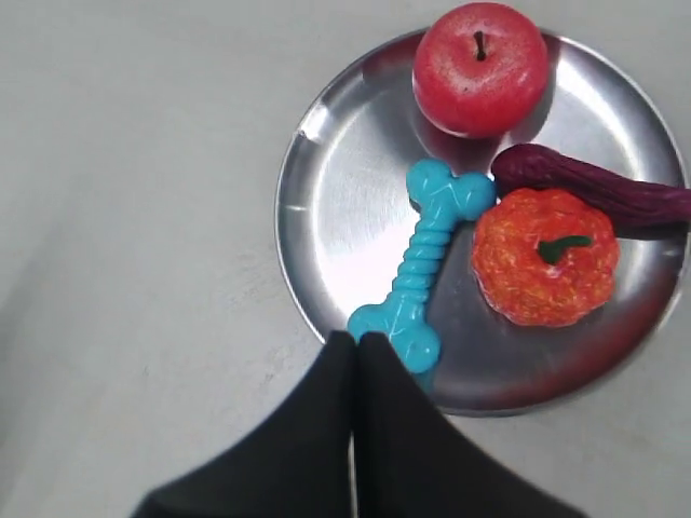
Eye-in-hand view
how far away is pixel [533, 100] from pixel [217, 311]
Answer in mm. Format: JSON
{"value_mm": 250}
Give the 3D distance separating pixel [636, 242] and pixel [461, 274]. Answer in mm. Format: JSON
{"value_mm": 106}
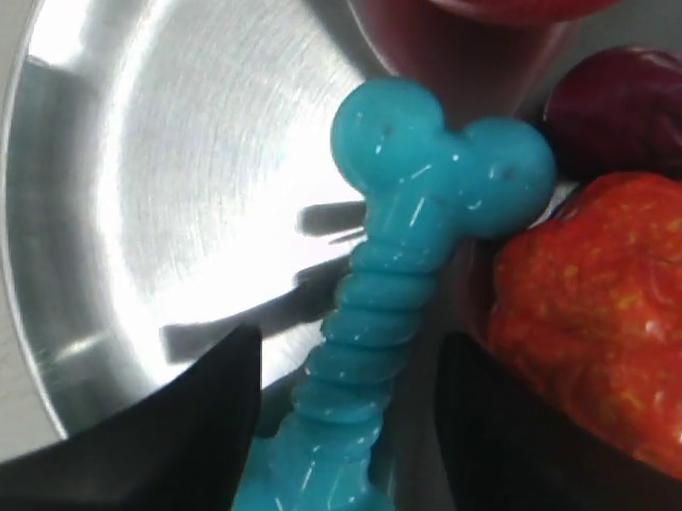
how far away is pixel [149, 421] from pixel [175, 29]
Answer in mm. Format: JSON
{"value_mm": 117}
Give the 3D distance separating pixel [355, 316] and pixel [160, 373]. Answer in mm. Format: JSON
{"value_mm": 63}
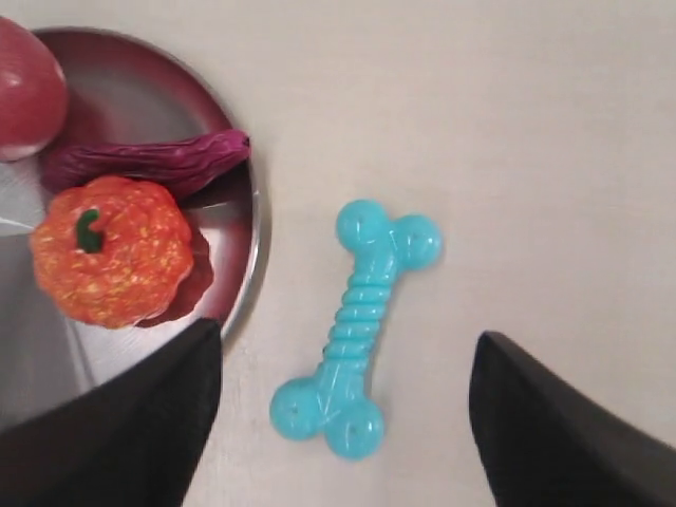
how far away is pixel [344, 466] from pixel [598, 488]
Answer in mm. Format: JSON
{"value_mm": 228}
Give the 3D distance separating pixel [549, 434] and pixel [313, 489]. Answer in mm. Format: JSON
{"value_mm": 222}
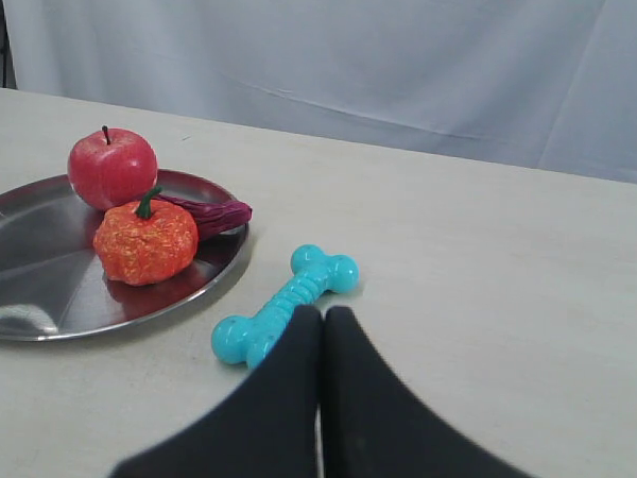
how far away is pixel [16, 360] from pixel [431, 75]
Answer in mm. Format: JSON
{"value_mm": 766}
Give the 3D distance separating pixel [238, 380] and pixel [308, 67]. Answer in mm. Format: JSON
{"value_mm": 714}
